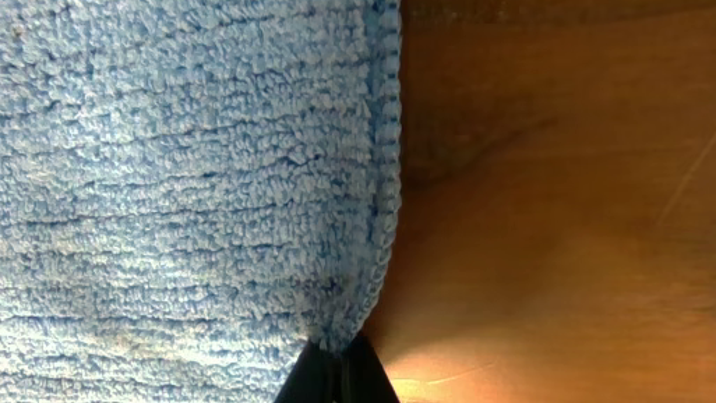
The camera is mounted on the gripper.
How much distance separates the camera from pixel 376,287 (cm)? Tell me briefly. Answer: Close to 8.3 cm.
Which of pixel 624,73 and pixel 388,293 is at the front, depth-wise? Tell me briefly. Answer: I'd say pixel 624,73.
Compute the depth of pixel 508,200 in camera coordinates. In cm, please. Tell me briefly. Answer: The camera is 7.8 cm from pixel 508,200.
